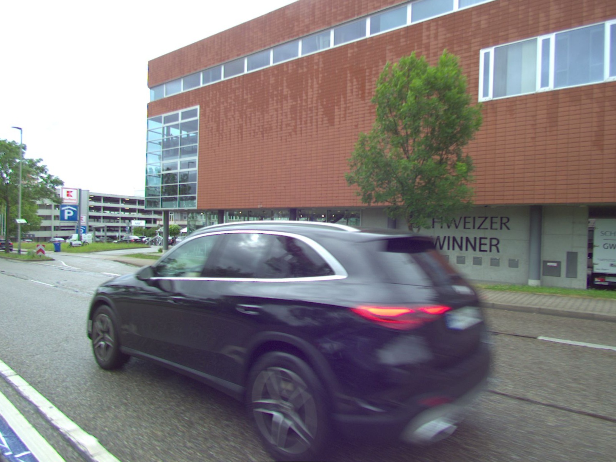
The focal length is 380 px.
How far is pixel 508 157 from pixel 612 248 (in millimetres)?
6108

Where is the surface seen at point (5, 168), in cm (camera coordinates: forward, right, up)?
(3198, -2589, 521)

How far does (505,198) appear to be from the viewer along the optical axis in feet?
61.7

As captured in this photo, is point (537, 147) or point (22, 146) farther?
point (22, 146)

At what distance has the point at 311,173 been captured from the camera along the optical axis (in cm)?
2509

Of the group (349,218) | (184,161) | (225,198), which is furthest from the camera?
(184,161)

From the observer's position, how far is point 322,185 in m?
24.6

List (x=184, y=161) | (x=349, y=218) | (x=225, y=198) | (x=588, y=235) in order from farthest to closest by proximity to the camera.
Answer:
(x=184, y=161)
(x=225, y=198)
(x=588, y=235)
(x=349, y=218)

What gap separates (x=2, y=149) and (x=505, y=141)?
37230 mm

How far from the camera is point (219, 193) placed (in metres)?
29.9

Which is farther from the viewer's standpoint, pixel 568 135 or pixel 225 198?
pixel 225 198

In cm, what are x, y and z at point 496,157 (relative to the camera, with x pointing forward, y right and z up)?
(1908, 919, 349)

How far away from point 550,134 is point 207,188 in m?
23.0

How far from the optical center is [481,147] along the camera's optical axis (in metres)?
19.4

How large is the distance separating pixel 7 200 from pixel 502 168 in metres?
39.2

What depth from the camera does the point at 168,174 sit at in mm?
33586

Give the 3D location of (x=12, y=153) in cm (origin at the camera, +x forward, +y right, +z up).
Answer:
(3269, -2580, 661)

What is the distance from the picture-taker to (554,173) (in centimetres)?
1774

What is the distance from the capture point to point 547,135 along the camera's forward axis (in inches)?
706

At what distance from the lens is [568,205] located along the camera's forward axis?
18419 millimetres

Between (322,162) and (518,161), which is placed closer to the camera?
(518,161)

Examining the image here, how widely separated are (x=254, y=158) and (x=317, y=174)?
5.74 meters

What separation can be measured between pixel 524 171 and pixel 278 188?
14720 mm
